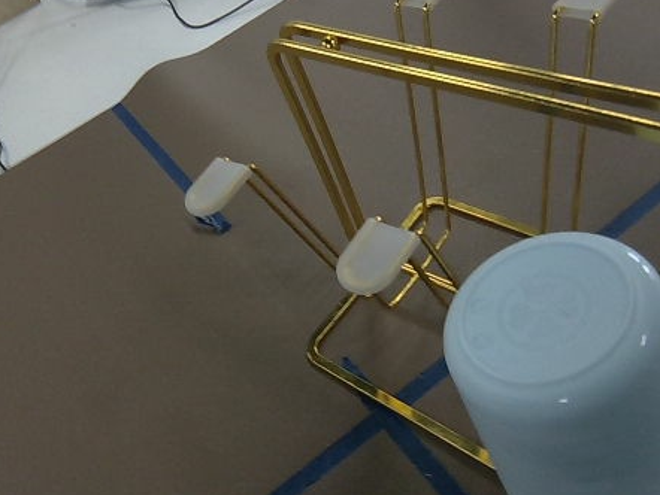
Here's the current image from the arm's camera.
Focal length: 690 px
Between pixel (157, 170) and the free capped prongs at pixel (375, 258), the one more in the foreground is the free capped prongs at pixel (375, 258).
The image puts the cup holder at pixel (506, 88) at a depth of 22.2 centimeters.
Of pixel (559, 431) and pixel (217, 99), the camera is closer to pixel (559, 431).
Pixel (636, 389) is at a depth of 17.5 centimeters.
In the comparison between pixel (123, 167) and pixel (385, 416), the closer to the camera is pixel (385, 416).
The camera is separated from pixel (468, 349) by 18.8 centimeters.
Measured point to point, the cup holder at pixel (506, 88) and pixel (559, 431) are 10.7 centimeters apart.
